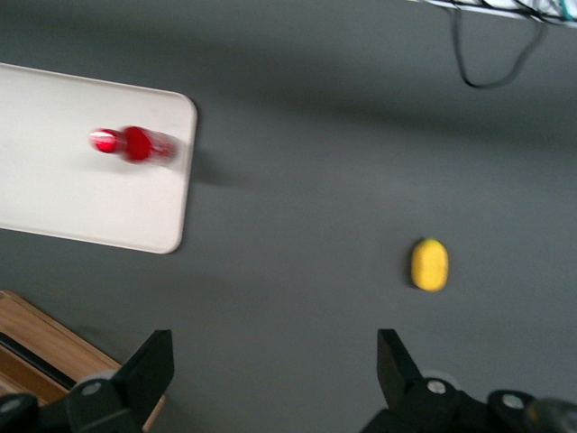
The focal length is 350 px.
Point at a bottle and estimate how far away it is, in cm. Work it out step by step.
Pixel: (139, 144)
Edges: (131, 160), (133, 126)
Span in pixels = √((133 - 131)² + (160 - 126)²) = 34 px
Physical span ≈ 4.4 cm
Distance from the camera = focal length × physical span / span in pixels = 350 × 4.4 / 34 = 45.3 cm
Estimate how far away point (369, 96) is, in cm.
56.3
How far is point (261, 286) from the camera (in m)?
0.598
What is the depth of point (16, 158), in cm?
56.4
